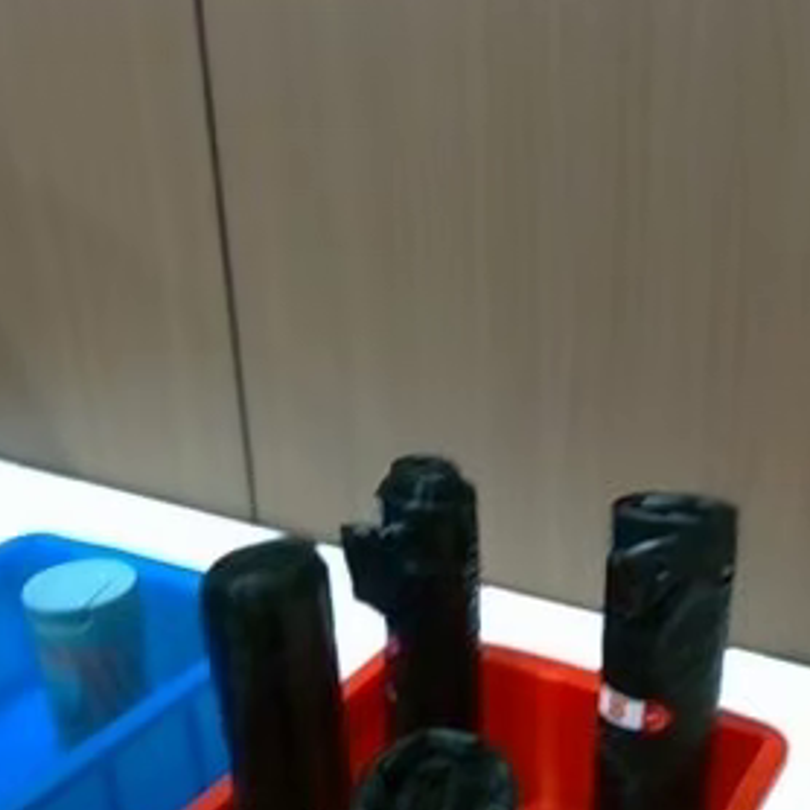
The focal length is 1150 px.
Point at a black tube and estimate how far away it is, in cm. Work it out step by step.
Position in the image: (269, 590)
Opposite edges: (229, 746), (342, 735)
Size in pixels = sqrt((342 - 229)**2 + (746 - 735)**2) = 114 px
Actual size ~ 3.6 cm
Depth = focal length * actual size / size in pixels = 1150 * 3.6 / 114 = 36.3 cm
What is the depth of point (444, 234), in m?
0.619
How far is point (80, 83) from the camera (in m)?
0.688
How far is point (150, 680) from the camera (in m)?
0.541
